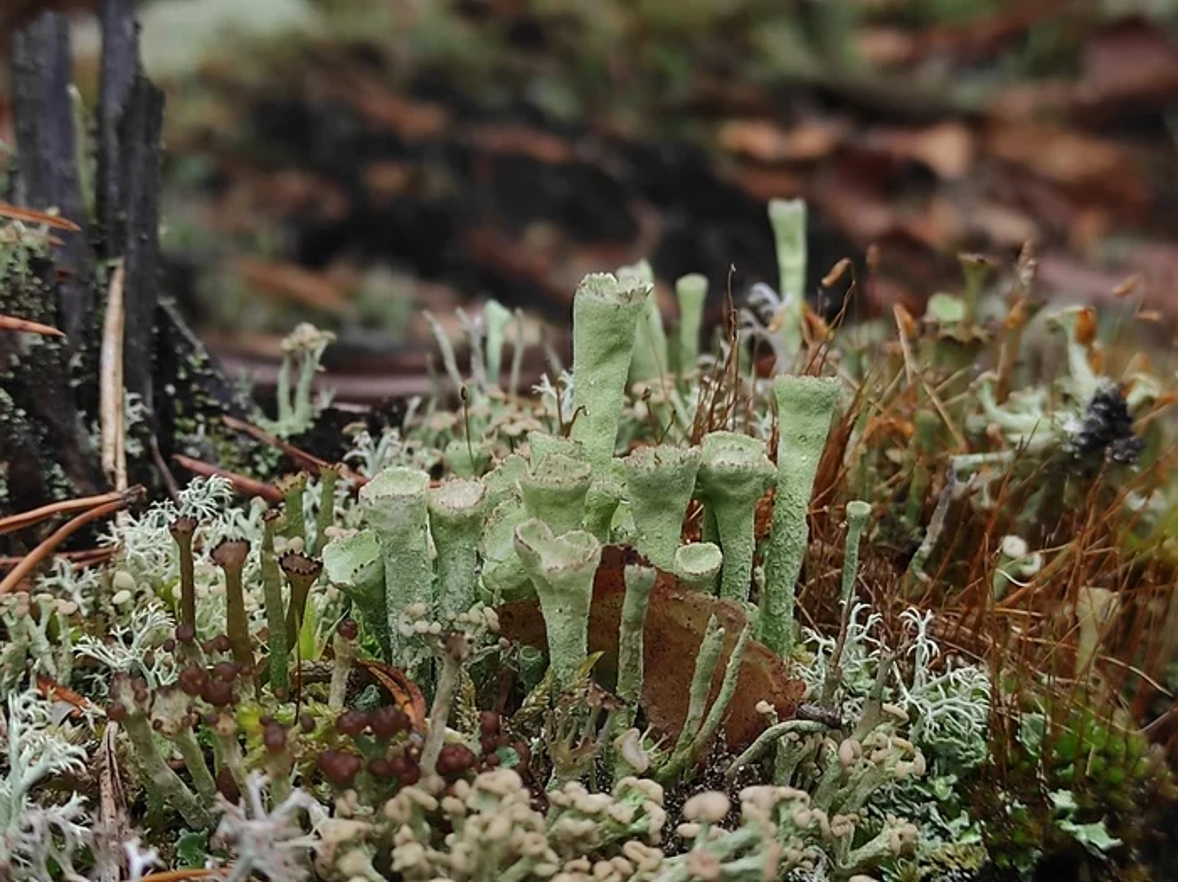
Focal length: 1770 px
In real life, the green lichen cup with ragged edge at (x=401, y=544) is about 1.5 centimeters long.
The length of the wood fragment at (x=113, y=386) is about 2.2 centimeters.
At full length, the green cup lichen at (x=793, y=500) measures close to 2.3 centimeters.
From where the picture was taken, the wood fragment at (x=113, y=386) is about 17.6 centimeters away.
